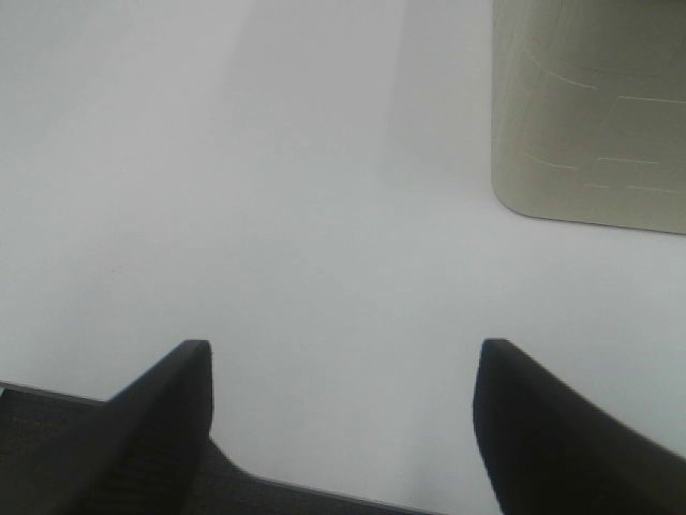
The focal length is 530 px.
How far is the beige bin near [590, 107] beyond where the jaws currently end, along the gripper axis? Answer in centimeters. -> Roughly 20.2cm
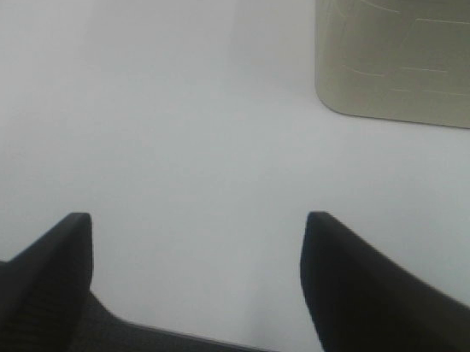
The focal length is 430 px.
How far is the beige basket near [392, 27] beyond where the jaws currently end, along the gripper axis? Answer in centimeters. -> Roughly 20.2cm
